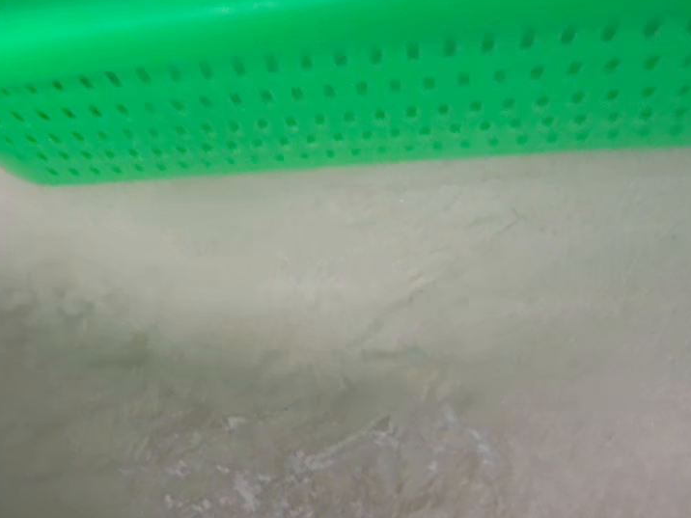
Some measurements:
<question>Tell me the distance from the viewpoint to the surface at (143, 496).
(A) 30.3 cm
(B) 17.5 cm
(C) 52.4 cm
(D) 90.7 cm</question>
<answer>(B)</answer>
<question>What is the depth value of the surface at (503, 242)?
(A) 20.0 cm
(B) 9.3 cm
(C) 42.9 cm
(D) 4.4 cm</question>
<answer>(A)</answer>
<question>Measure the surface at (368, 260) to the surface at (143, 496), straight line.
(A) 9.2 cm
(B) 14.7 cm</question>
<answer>(A)</answer>
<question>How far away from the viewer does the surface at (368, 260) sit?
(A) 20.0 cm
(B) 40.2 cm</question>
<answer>(A)</answer>
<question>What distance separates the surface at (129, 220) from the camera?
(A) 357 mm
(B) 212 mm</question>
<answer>(B)</answer>
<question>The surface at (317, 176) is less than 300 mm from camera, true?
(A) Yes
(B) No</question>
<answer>(A)</answer>
